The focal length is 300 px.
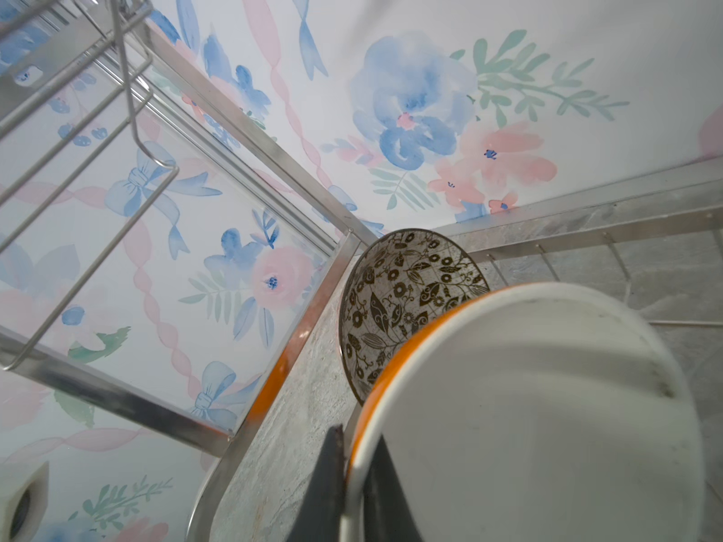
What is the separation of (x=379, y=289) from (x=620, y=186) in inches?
9.50

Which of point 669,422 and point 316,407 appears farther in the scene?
point 316,407

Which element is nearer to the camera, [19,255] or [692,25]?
[692,25]

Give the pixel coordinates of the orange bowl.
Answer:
[531, 412]

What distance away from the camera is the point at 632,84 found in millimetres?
224

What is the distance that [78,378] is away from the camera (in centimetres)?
14.3

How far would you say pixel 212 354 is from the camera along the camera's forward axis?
59.4cm

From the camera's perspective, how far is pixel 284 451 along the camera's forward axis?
41.0cm

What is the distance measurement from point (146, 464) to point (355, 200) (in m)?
0.57

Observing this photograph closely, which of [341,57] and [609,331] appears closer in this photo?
[609,331]

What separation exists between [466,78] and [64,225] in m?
0.62

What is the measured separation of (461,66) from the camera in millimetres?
273

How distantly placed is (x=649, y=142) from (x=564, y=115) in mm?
65

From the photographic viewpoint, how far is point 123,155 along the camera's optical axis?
0.54m

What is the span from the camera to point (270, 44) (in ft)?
1.17

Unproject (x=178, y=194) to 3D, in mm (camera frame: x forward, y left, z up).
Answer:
(579, 355, 138)

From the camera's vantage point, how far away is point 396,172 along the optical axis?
1.382ft

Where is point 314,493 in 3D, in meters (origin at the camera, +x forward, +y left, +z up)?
(0.064, 0.010, -0.044)
